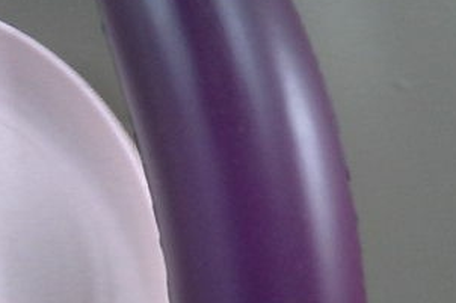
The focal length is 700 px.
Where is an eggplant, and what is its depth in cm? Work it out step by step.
Location: (224, 86)
Edges: (164, 256), (354, 221)
Apparent size = sqrt((354 - 164)^2 + (256 - 221)^2) = 193 px
Actual size: about 2.7 cm
Distance = focal length * actual size / apparent size = 700 * 2.7 / 193 = 9.8 cm
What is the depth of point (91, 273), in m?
0.28
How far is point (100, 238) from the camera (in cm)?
28.1
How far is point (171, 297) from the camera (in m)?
0.10
